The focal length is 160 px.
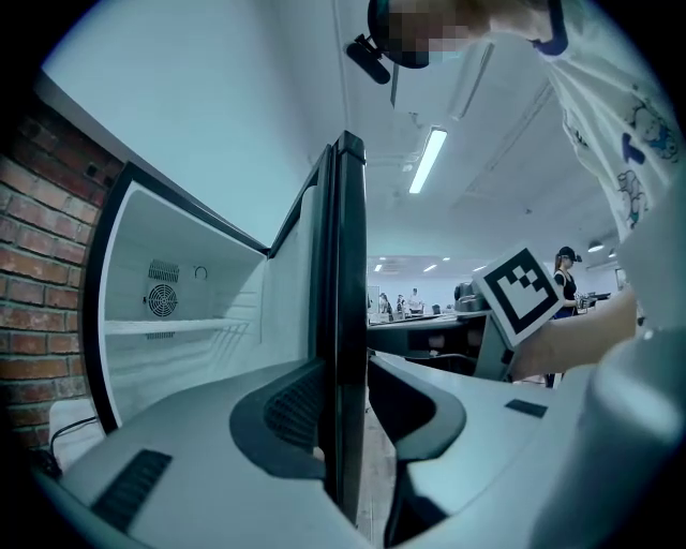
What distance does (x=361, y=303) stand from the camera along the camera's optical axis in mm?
97

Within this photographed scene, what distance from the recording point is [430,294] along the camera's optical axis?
406.6cm

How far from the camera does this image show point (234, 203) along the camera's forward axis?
0.660m

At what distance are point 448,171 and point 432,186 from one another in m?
0.403

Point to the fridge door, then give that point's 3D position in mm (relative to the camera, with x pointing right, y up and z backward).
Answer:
[346, 236], at (1, 25, -100)

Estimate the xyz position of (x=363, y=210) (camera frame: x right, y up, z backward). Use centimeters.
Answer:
(1.2, 4.4, -10.4)

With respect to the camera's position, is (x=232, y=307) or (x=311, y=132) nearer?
(x=232, y=307)

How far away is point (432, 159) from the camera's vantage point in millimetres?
1653

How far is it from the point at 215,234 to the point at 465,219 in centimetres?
438.2

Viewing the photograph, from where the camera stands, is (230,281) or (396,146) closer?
(230,281)

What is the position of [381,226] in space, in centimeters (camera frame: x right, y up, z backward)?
(78.7, 109.4, -345.8)

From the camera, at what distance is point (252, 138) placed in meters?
0.687

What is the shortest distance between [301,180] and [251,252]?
1491 mm

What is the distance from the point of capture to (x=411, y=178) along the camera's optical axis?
2190mm

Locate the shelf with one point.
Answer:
[181,328]

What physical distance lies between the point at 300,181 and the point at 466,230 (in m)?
3.701

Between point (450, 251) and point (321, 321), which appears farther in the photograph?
point (450, 251)

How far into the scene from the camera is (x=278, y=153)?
99.6cm

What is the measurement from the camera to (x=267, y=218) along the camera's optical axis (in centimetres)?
97.9
